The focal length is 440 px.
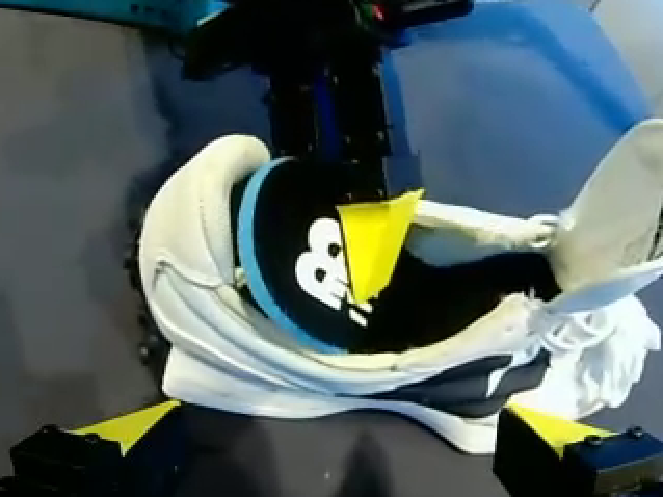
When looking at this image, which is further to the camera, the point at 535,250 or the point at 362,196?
the point at 535,250

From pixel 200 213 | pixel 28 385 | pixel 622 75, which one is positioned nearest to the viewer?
pixel 200 213

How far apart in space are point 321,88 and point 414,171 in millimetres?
42

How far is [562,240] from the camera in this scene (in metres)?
0.157

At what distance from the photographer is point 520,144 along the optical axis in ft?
1.214

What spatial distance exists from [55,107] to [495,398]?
314mm

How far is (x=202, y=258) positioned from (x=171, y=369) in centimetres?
7.3

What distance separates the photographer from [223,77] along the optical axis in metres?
0.302

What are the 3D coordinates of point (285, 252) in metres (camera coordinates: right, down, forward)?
(-0.013, 0.001, 0.126)

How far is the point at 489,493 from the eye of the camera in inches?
7.90

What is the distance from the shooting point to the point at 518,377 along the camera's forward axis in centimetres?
16.8

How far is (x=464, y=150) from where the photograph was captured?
0.338 m

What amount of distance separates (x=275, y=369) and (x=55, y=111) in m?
0.238

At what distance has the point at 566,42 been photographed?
0.586 meters

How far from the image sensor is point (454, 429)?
7.68 inches

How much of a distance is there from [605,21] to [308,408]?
2.296m

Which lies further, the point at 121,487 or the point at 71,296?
the point at 71,296

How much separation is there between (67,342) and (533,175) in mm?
363

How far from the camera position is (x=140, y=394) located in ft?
0.597

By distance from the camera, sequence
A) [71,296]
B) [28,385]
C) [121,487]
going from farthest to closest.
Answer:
1. [71,296]
2. [28,385]
3. [121,487]

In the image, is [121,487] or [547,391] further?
[547,391]

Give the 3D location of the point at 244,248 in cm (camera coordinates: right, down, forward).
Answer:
(-2.4, 0.0, 11.8)

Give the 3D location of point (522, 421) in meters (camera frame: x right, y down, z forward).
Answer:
(0.042, 0.038, 0.085)
